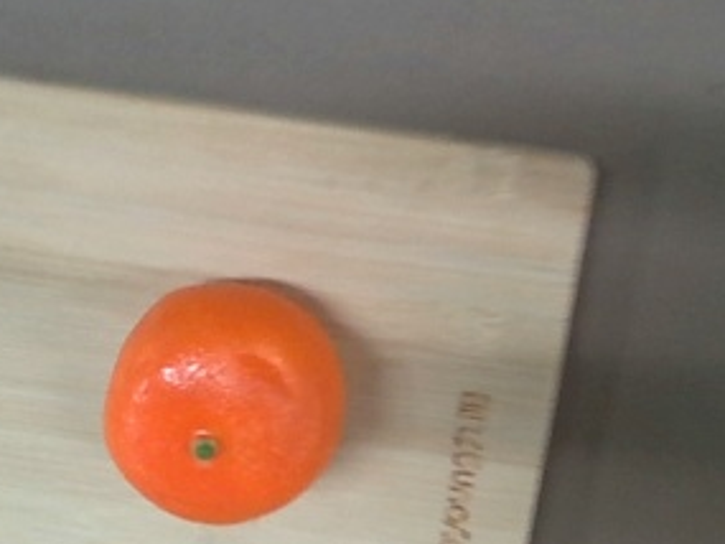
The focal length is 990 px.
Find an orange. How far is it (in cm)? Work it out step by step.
Pixel: (222, 402)
Edges: (225, 280), (225, 524)
Size in pixels = 524 − 280 = 244 px
Actual size ≈ 7.6 cm
Distance from the camera = focal length × actual size / size in pixels = 990 × 7.6 / 244 = 30.8 cm
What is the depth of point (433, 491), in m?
0.352
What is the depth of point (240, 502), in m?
0.298
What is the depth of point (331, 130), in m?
0.321
